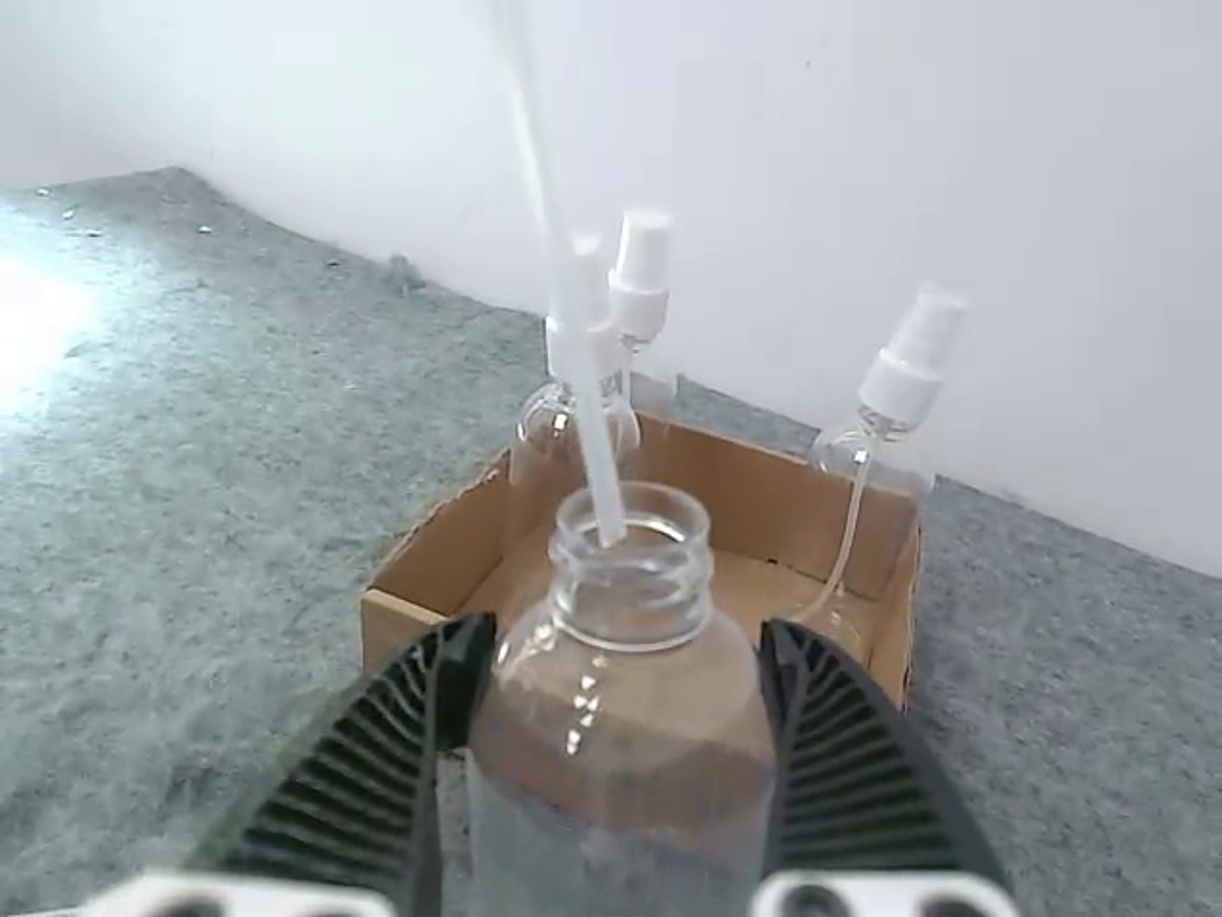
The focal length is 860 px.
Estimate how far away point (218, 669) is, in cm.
28.2
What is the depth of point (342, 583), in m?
0.32
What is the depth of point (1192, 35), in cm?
34.2
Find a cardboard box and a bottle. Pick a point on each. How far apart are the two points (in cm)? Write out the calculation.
Cardboard box: at (774, 511), depth ~ 37.3 cm
Bottle: at (621, 763), depth ~ 11.2 cm
Difference in the image plane ~ 6.6 cm
Depth difference = 37.3 - 11.2 = 26.1 cm
Straight-line distance = sqrt(difference in the image plane**2 + depth difference**2) = sqrt(6.6**2 + 26.1**2) = 26.9 cm
